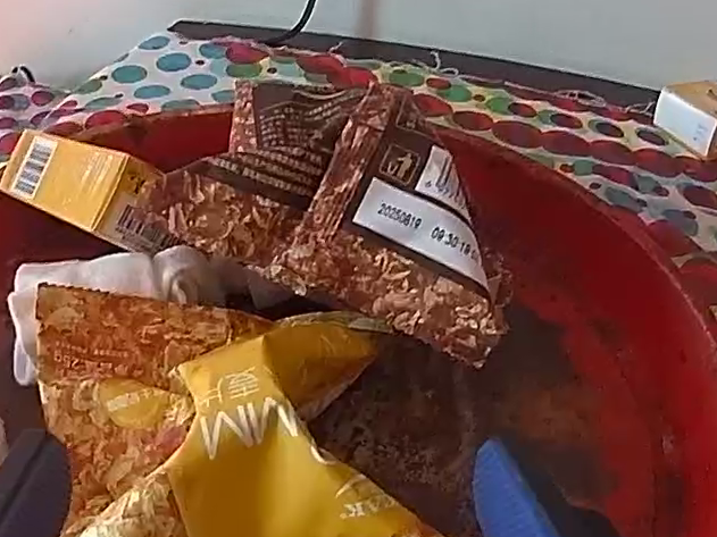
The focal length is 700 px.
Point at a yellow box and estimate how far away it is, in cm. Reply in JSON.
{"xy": [83, 184], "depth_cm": 24.5}
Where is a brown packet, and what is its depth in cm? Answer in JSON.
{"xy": [385, 240], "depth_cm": 20.1}
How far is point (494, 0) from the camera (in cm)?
47.0
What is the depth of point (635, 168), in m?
0.368
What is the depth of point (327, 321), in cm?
21.1
